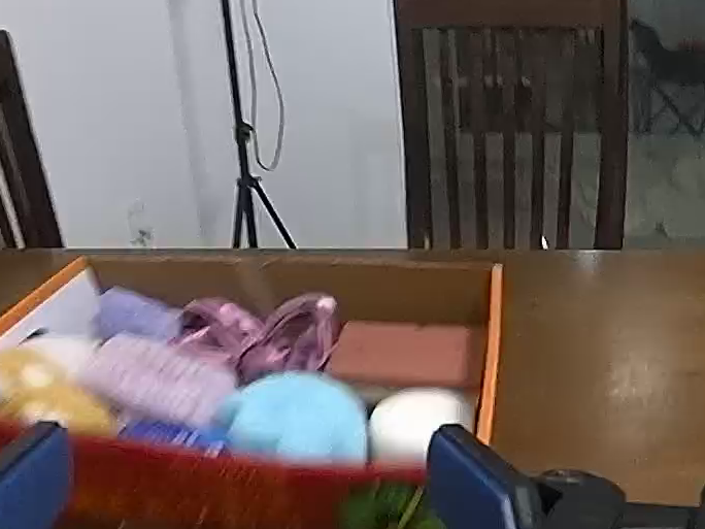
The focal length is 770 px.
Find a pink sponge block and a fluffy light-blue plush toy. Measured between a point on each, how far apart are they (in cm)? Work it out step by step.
Pink sponge block: at (372, 352), depth ≈ 48.7 cm
Fluffy light-blue plush toy: at (298, 417), depth ≈ 42.0 cm
Offset across the image ≈ 5.9 cm
Depth offset = 48.7 − 42.0 = 6.7 cm
Straight-line distance = √(offset across the image² + depth offset²) = √(5.9² + 6.7²) = 8.9 cm
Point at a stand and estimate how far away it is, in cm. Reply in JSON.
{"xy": [246, 189], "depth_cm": 196.6}
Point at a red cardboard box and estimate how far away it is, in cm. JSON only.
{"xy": [366, 515], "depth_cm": 33.4}
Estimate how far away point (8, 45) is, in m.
1.241
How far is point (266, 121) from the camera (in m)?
2.017
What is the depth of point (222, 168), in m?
2.143
